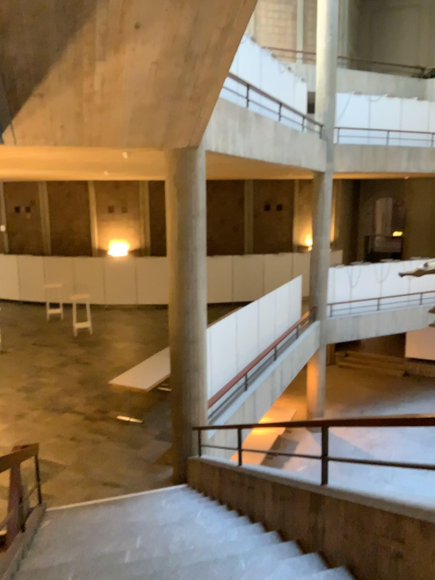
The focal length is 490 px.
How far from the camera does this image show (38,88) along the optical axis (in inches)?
186

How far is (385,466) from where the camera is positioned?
265 centimetres

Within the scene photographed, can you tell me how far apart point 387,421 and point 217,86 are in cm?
376

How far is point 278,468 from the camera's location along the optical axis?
3.91 meters

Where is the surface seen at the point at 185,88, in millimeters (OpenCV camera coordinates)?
(-306, -1940, 4820)

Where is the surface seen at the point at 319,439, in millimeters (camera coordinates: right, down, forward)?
(688, 1043, 3246)

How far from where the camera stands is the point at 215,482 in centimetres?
485

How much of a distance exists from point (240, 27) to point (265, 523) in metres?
4.32

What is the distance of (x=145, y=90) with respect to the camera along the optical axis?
4.82 m

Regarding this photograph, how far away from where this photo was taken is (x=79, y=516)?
184 inches

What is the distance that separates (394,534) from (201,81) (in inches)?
164

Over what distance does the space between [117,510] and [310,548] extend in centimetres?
232

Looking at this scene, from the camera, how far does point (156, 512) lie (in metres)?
4.53

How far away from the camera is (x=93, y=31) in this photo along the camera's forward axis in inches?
165

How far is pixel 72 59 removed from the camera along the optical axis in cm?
446

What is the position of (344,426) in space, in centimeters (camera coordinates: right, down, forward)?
(68, 75, 257)
